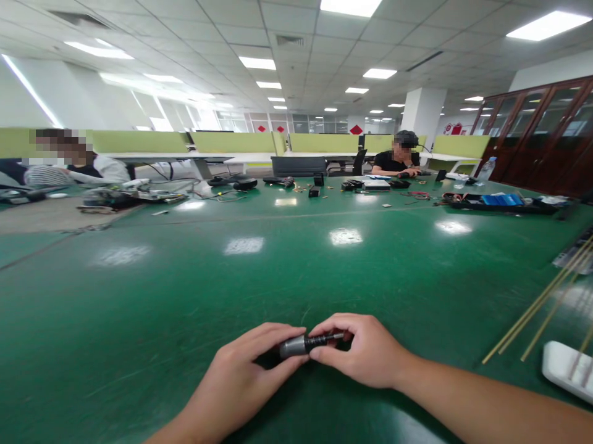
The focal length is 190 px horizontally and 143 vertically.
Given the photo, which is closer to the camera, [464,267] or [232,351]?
[232,351]

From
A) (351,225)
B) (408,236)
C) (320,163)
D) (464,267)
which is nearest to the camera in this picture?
(464,267)

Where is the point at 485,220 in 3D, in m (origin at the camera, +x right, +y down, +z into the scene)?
(0.717, -0.010, 0.583)

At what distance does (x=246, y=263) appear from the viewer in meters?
0.522

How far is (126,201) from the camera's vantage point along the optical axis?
107.2 centimetres

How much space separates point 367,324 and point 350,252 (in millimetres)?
280

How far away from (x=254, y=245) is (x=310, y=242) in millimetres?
159

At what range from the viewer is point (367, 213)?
750 millimetres

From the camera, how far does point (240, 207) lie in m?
0.948

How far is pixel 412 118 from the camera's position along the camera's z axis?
4.784 meters

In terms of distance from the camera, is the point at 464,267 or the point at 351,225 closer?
the point at 464,267

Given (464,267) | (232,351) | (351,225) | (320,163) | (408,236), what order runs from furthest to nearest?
1. (320,163)
2. (351,225)
3. (408,236)
4. (464,267)
5. (232,351)

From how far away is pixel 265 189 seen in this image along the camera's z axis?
1.223 m

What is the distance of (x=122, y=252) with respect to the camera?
25.86 inches

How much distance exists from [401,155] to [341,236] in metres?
1.437

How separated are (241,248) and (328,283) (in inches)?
11.47

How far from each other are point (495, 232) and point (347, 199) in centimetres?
63.2

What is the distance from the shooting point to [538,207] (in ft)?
1.987

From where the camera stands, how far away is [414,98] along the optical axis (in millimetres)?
4527

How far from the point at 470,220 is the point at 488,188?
31.44 inches

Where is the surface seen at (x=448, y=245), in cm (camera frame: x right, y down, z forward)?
(43.9, 9.4, 47.2)

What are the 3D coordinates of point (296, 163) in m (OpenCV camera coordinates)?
(0.015, -0.659, 1.692)
